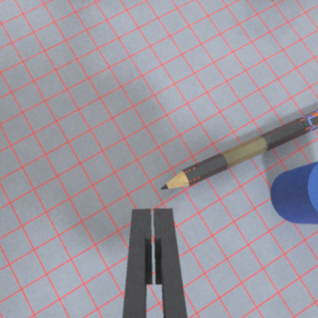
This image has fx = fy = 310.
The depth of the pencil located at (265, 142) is 17.8 cm.
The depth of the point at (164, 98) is 18.8 cm.
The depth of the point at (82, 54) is 18.9 cm.
